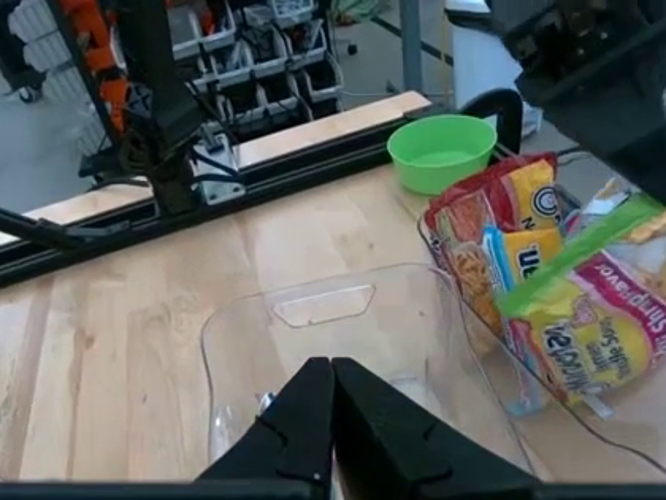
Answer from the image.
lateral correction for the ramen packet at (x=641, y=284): right
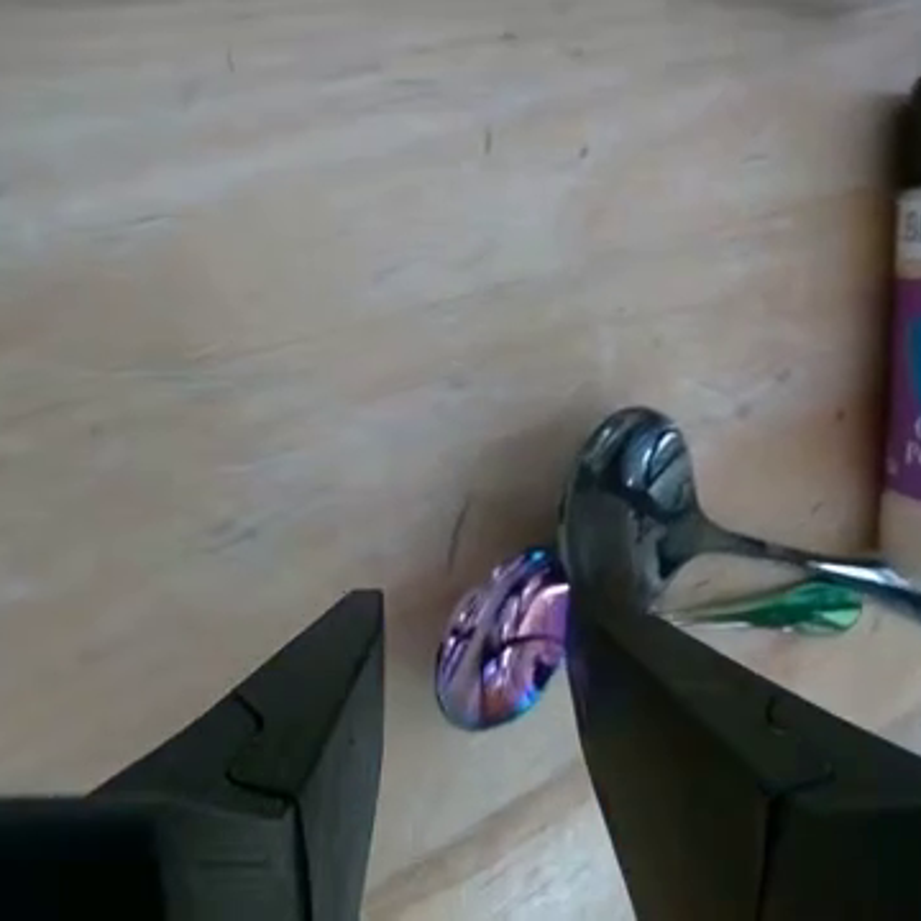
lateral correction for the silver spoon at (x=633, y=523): right
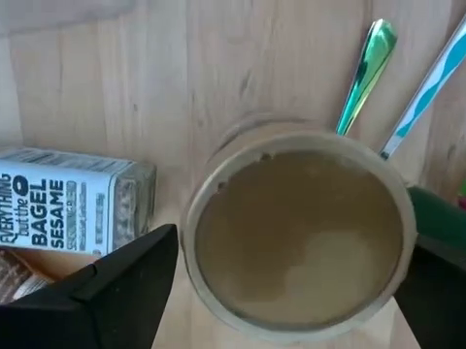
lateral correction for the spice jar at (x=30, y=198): left
